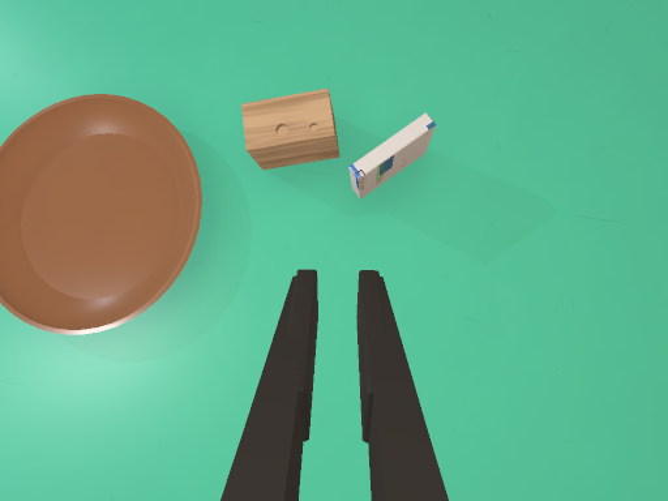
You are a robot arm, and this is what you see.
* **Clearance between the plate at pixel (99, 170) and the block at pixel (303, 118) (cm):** 4.7 centimetres
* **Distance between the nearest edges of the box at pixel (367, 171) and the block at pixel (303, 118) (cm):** 2.9 centimetres
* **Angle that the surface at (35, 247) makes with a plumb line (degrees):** 90 degrees
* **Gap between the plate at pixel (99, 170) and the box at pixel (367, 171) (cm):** 12.1 centimetres
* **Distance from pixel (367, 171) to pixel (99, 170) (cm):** 24.4 centimetres
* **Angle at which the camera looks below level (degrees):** 81 degrees
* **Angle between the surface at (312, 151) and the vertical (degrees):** 0 degrees
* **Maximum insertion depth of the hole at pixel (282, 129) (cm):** 0.4 centimetres
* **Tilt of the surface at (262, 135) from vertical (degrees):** 90 degrees
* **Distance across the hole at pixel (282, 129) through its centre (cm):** 0.9 centimetres
